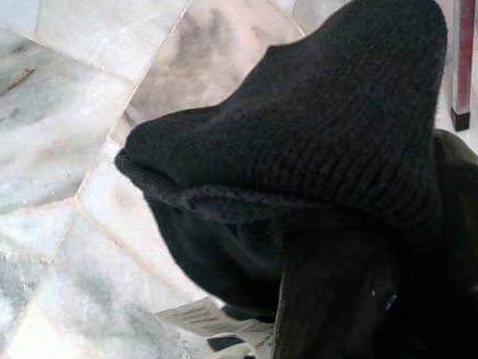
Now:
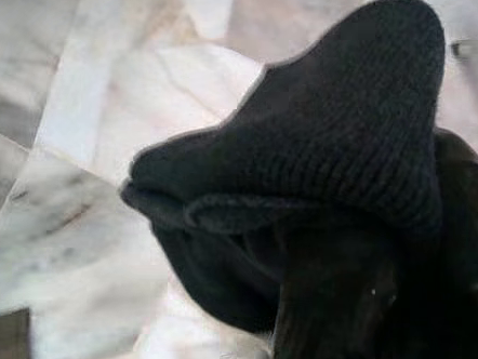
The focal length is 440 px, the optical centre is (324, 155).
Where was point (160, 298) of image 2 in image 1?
[101, 148]
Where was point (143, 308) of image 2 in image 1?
[85, 156]
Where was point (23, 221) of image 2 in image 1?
out of view
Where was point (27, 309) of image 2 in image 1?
out of view
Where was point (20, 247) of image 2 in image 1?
out of view
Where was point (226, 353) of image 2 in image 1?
hidden
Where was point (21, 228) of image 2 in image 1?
out of view
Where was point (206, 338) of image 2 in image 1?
hidden
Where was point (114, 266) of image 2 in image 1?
[57, 122]
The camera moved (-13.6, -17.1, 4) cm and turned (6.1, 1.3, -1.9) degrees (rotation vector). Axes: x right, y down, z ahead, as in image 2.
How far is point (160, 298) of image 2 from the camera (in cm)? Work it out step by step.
Match in image 1: (101, 148)
Lens distortion: small
With the camera's turn undone = (101, 148) rotated by (-6.1, -1.3, 1.9) degrees = (87, 187)
Parallax in y = 187 - 298 = -111 px
Pixels from centre = 187 - 155 = 32 px
Depth = (focal length * move down - pixels from centre * move ahead) / parallax = (440 * (-17.1) - 32 * 4) / (-111) = (-7524 - 128) / (-111) = -7652 / (-111) = 68.9 cm
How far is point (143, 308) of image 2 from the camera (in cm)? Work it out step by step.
Match in image 1: (85, 156)
Lens distortion: small
With the camera's turn undone = (85, 156) rotated by (-6.1, -1.3, 1.9) degrees = (70, 195)
Parallax in y = 195 - 308 = -113 px
Pixels from centre = 195 - 155 = 40 px
Depth = (focal length * move down - pixels from centre * move ahead) / parallax = (440 * (-17.1) - 40 * 4) / (-113) = (-7524 - 160) / (-113) = -7684 / (-113) = 68.0 cm
